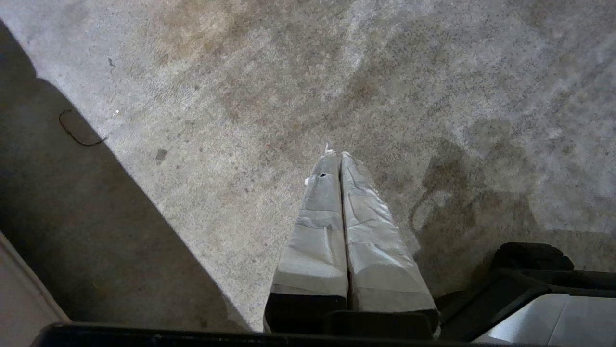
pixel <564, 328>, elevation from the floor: 9.7 inches.
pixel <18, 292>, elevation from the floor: 6.9 inches.
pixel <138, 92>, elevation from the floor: 0.0 inches.
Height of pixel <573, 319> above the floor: 9.8 inches.
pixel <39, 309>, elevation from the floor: 6.5 inches.
